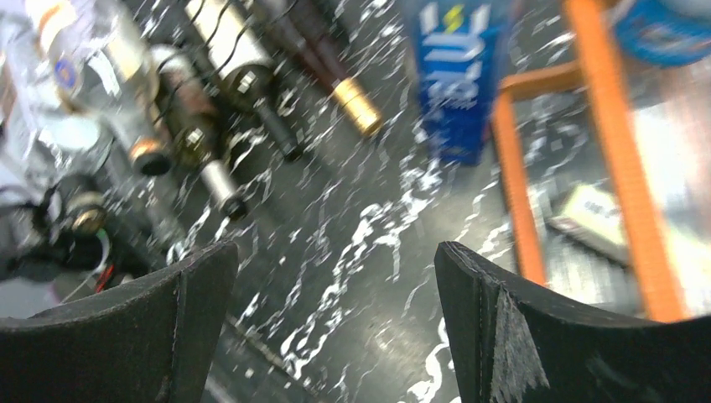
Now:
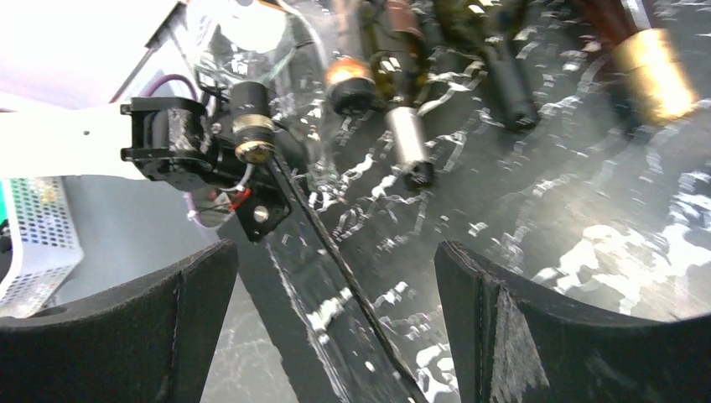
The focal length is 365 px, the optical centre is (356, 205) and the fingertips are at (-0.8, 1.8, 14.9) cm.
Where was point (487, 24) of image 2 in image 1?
[254, 94]
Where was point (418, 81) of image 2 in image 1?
[222, 142]
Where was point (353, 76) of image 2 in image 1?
[146, 150]
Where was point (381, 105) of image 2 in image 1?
[194, 166]
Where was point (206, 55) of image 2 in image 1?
[32, 160]
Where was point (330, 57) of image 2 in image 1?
[133, 141]
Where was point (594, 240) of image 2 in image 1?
[367, 217]
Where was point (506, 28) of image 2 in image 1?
[266, 94]
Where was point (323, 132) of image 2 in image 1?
[160, 198]
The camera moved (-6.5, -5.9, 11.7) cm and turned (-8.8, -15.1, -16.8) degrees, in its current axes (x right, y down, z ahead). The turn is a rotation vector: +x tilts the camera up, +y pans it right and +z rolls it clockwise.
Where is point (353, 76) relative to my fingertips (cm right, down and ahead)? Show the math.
Same point in image 1: (146, 150)
Lens distortion: small
With the camera's turn undone = (146, 150) rotated by (8.8, 15.1, 16.8) degrees = (283, 57)
Shift in x = 283 − 353 = -70 px
Pixels from centre = 283 − 356 = -73 px
Depth = (focal length × move right − pixels from centre × move ahead) ÷ shift = (365 × (-6.5) − (-73) × 11.7) ÷ (-70) = (-2372.5 − (-854.1)) ÷ (-70) = -1518.4 ÷ (-70) = 21.7 cm
Right of the camera = (x − centre x) × depth ÷ focal length = (353 − 356) × 21.7 ÷ 365 = -0.2 cm
Down from the camera = (y − centre y) × depth ÷ focal length = (76 − 205) × 21.7 ÷ 365 = -7.7 cm
Offset = (right, down, depth) − fingertips = (-0.2, -7.7, 21.7) − (-0.8, 1.8, 14.9) = (0.6, -9.5, 6.8) cm
Would closing now pinch that exact spot? no
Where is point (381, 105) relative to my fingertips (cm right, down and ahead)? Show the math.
Same point in image 1: (194, 166)
Lens distortion: small
With the camera's turn undone = (194, 166) rotated by (8.8, 15.1, 16.8) degrees = (320, 83)
Shift in x = 320 − 381 = -61 px
Pixels from centre = 320 − 356 = -36 px
Depth = (focal length × move right − pixels from centre × move ahead) ÷ shift = (365 × (-6.5) − (-36) × 11.7) ÷ (-61) = (-2372.5 − (-421.2)) ÷ (-61) = -1951.3 ÷ (-61) = 32.0 cm
Right of the camera = (x − centre x) × depth ÷ focal length = (381 − 356) × 32.0 ÷ 365 = 2.2 cm
Down from the camera = (y − centre y) × depth ÷ focal length = (105 − 205) × 32.0 ÷ 365 = -8.8 cm
Offset = (right, down, depth) − fingertips = (2.2, -8.8, 32.0) − (-0.8, 1.8, 14.9) = (3.0, -10.6, 17.1) cm
Would closing now pinch that exact spot? no
